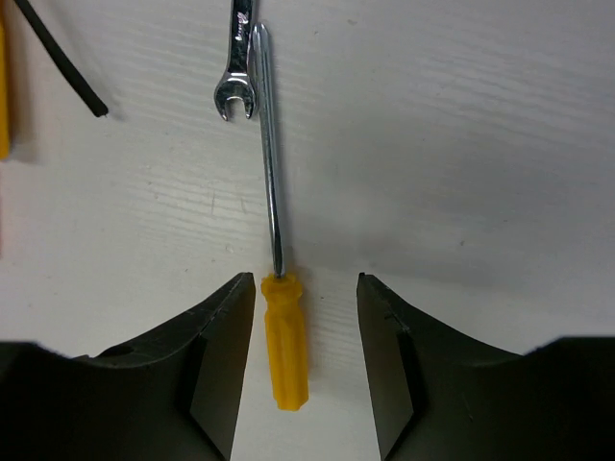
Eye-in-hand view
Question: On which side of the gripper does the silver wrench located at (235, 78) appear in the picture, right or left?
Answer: left

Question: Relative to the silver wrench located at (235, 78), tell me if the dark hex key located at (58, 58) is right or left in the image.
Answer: left

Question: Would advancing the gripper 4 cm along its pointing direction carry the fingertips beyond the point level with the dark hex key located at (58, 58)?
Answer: no

